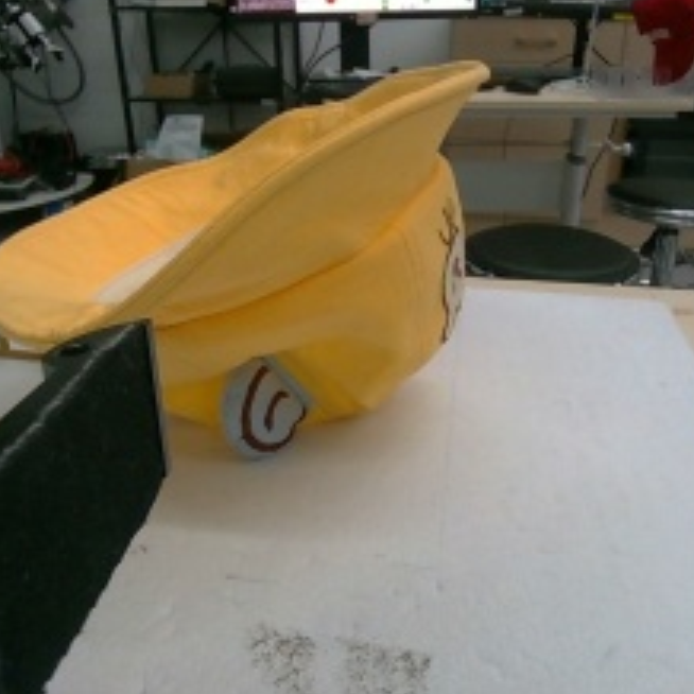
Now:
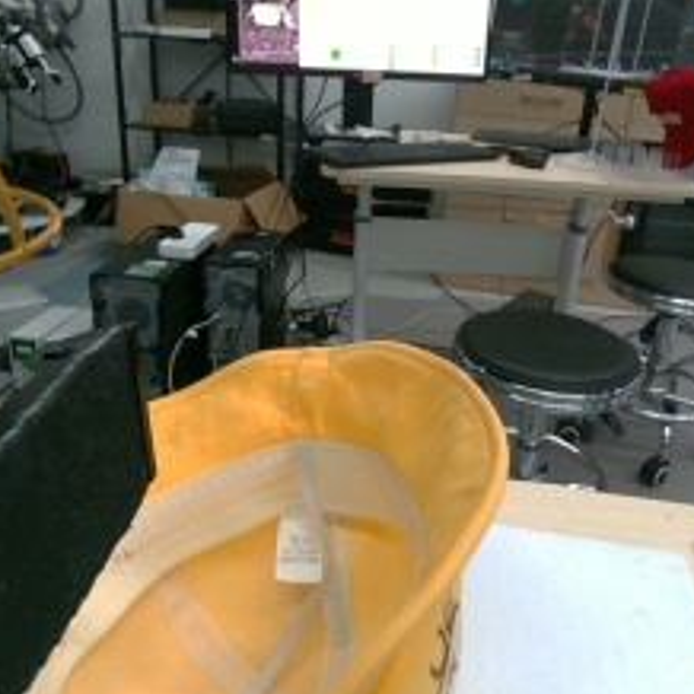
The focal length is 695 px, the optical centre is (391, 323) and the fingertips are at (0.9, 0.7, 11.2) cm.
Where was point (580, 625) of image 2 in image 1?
[572, 335]
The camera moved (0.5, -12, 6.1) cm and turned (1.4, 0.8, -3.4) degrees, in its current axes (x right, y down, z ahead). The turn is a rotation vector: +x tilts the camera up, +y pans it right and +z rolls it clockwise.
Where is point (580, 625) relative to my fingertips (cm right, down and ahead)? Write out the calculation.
Match in image 1: (572, 335)
Lens distortion: small
Without the rotation = (572, 335) rotated by (-1.4, -0.8, 3.4) degrees = (560, 362)
Parallax in y = 362 - 625 = -263 px
Pixels from centre = 362 - 323 = 39 px
Depth = (focal length * move down - pixels from centre * move ahead) / parallax = (695 * (-12) - 39 * 6.1) / (-263) = (-8340 - 237.9) / (-263) = -8577.9 / (-263) = 32.6 cm
Right of the camera = (x - centre x) * depth / focal length = (580 - 391) * 32.6 / 695 = 8.9 cm
Down from the camera = (y - centre y) * depth / focal length = (625 - 323) * 32.6 / 695 = 14.2 cm
From the fingertips = (right, down, depth) - fingertips = (8.9, 14.2, 32.6) - (0.9, 0.7, 11.2) = (8.0, 13.5, 21.4) cm
Between the fingers? no
